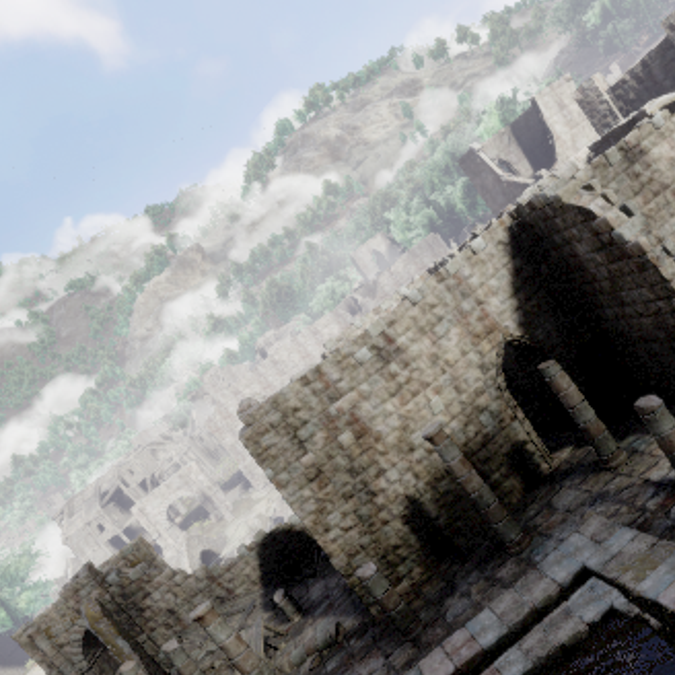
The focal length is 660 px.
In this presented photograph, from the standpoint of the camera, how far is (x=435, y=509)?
62.0 feet

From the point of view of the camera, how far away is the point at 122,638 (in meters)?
25.6

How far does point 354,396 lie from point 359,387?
296mm

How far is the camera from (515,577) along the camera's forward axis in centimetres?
1507

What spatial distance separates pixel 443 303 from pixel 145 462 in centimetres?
6674

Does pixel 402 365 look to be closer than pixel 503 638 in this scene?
No

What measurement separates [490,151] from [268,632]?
33.5 meters

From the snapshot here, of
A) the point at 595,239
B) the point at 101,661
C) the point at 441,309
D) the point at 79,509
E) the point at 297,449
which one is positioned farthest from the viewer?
the point at 79,509

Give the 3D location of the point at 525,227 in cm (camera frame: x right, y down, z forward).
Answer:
(569, -321, 1952)

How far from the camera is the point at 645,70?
100ft

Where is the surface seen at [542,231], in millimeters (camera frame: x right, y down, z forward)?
(5951, -2976, 18756)

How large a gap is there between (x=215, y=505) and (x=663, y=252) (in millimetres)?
58390

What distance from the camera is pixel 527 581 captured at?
13884mm

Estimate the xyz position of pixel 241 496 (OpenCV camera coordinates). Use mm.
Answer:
(-9356, 16339, 66484)

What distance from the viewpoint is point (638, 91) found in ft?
102

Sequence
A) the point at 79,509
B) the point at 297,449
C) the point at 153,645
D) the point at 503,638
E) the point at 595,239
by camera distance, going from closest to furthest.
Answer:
the point at 503,638 < the point at 595,239 < the point at 297,449 < the point at 153,645 < the point at 79,509

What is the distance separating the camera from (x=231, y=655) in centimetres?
1512

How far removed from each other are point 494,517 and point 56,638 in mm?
29512

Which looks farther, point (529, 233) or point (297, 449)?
point (529, 233)

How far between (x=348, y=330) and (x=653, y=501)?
16685 mm

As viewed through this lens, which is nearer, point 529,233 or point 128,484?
point 529,233

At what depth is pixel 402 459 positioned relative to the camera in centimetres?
1890

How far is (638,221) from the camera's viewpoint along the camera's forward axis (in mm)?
15257
